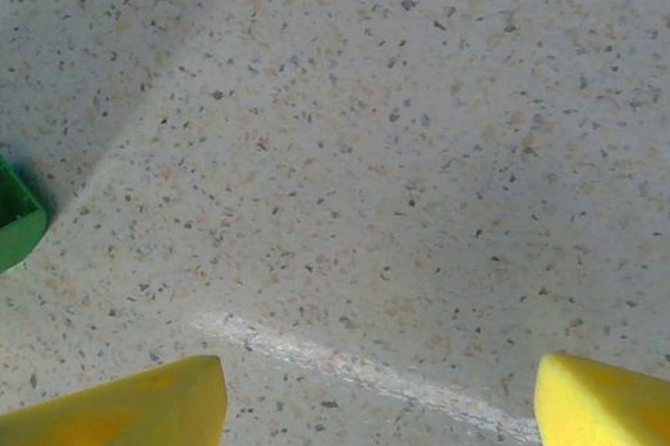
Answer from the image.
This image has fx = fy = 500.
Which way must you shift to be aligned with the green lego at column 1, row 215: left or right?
left
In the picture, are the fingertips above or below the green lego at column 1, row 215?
below
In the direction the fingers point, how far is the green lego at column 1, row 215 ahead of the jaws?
3in
